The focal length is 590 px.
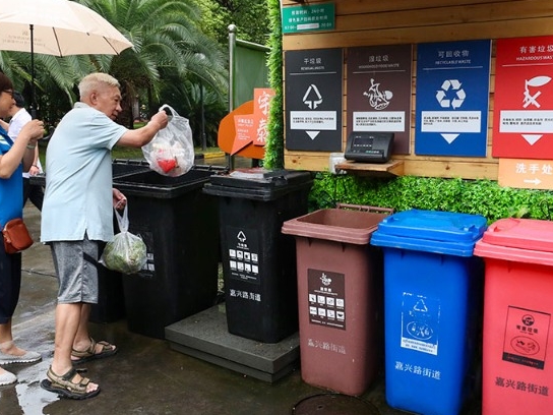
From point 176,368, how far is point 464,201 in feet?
7.29

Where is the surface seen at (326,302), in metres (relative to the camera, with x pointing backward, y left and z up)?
(-3.62, -0.31, -0.58)

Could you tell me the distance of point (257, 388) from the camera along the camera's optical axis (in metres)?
3.76

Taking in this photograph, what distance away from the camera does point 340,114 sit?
443 cm

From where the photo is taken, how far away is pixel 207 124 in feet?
70.6

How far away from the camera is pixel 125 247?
153 inches

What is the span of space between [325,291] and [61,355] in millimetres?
1682

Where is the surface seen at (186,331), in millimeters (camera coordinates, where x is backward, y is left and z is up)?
(-4206, 637, -874)

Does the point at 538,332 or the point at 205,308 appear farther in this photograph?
the point at 205,308

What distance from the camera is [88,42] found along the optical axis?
4.72m

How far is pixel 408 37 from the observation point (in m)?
4.04

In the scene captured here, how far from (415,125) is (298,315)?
1536mm

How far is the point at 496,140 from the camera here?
3.83 metres

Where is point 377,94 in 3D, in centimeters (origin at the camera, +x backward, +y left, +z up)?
(-423, -72, 80)

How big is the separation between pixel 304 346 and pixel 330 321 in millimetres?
286

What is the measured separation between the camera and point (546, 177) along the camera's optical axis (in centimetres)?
370

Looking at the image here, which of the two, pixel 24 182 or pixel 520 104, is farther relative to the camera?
pixel 24 182

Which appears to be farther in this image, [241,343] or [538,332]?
[241,343]

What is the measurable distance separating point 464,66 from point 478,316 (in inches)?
62.6

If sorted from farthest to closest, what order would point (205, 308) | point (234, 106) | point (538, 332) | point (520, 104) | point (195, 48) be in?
point (195, 48)
point (234, 106)
point (205, 308)
point (520, 104)
point (538, 332)

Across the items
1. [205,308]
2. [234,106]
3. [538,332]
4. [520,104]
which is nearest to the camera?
[538,332]

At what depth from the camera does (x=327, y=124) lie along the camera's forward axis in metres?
4.50

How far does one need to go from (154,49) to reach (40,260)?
10307 millimetres
